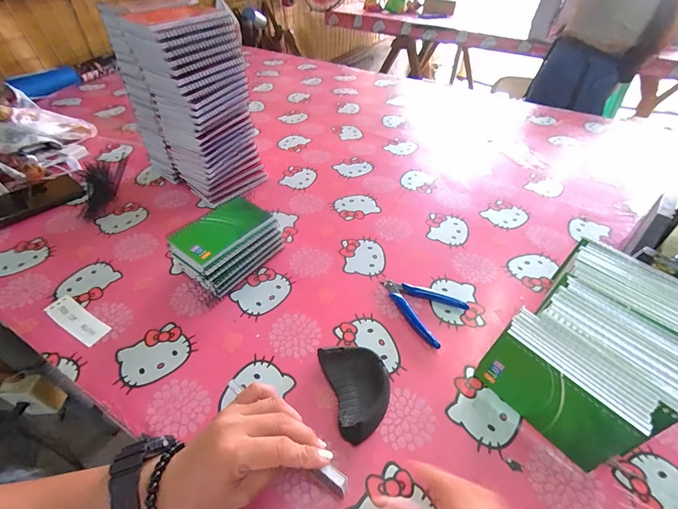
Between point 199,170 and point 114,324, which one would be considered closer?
point 114,324

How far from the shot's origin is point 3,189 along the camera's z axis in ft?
1.922

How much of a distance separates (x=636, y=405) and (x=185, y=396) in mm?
450

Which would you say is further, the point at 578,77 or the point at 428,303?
the point at 578,77

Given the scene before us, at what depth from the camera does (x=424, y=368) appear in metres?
0.401

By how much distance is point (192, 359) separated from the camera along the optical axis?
0.405m

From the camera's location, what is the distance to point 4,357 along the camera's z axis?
27.49 inches

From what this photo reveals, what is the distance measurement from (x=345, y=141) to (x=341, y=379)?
2.018 ft

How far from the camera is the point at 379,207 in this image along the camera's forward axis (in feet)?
2.044

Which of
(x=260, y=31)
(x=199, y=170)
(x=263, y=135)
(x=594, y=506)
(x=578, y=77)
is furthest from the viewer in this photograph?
(x=260, y=31)

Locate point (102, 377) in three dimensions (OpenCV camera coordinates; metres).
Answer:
(-0.281, 0.147, 0.391)

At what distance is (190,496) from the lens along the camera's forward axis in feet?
0.772

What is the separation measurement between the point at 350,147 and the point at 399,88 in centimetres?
45.3

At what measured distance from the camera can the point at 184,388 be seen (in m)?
0.380

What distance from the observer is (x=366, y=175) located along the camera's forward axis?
0.703 m

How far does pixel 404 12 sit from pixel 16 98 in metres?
2.057

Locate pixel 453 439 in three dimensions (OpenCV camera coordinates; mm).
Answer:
(120, 194, 346)

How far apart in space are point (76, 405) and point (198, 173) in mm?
866

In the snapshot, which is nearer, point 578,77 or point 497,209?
point 497,209

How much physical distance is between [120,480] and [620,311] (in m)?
0.507

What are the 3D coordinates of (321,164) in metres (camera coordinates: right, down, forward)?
(-0.039, -0.201, 0.734)

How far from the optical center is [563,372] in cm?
31.8

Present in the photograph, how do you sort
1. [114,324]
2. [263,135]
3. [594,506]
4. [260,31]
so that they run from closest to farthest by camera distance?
[594,506]
[114,324]
[263,135]
[260,31]
